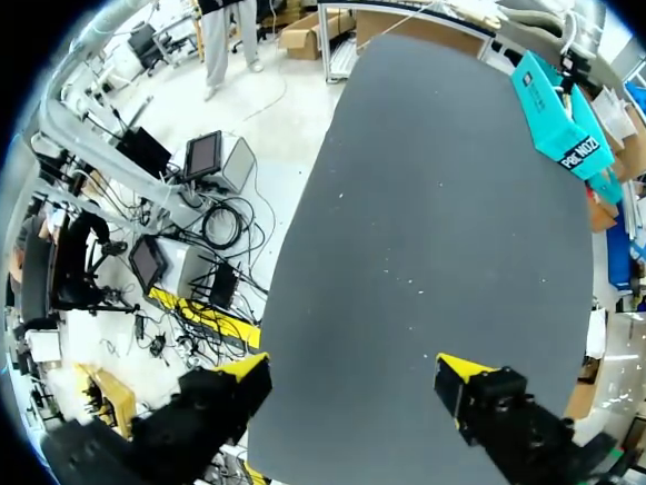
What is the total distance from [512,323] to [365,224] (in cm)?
30.4

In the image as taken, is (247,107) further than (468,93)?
Yes

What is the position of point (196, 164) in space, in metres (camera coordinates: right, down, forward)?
(-0.592, -0.374, 0.928)

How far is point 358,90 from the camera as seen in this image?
426mm

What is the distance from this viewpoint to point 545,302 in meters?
0.275

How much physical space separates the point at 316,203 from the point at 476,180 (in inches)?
11.42

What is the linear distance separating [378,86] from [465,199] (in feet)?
1.032

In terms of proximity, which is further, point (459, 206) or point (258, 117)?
point (258, 117)

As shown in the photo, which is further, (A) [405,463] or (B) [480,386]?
(A) [405,463]

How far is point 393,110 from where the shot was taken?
403mm

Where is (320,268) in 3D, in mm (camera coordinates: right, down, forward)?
(-3, 38, 340)

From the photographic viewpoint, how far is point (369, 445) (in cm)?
26.1

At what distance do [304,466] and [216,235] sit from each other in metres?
1.056

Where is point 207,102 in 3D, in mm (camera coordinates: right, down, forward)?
(-995, -1187, 1531)

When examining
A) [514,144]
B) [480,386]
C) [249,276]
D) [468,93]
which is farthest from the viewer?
[249,276]

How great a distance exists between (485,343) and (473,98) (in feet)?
1.792

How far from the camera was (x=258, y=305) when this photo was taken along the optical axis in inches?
39.68

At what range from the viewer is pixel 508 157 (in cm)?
35.4

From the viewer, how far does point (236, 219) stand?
1.080 m

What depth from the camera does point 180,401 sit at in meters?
0.054

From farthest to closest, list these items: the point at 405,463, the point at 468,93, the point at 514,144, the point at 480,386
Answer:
the point at 468,93 → the point at 514,144 → the point at 405,463 → the point at 480,386

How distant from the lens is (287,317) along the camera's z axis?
1.078 feet

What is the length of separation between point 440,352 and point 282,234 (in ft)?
2.884
